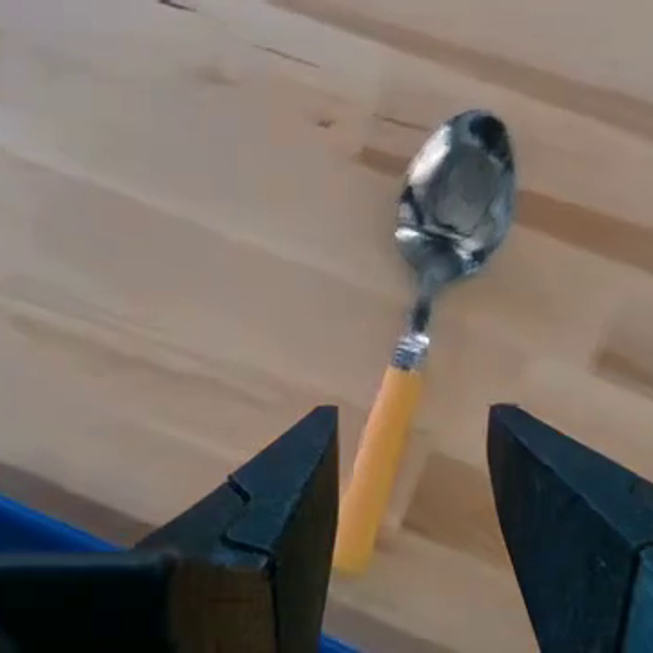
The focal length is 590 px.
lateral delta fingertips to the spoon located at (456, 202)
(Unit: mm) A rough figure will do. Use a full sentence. Laterally, the spoon lies away from the gripper tips by 21 mm right.
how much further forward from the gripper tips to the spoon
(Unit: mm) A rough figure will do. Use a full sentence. Projected onto the approach axis, the distance from the fingertips to the spoon comes to 110 mm.
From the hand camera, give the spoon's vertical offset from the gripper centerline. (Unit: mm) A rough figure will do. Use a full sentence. To line the gripper up with the spoon in its own frame, it must move 25 mm up.
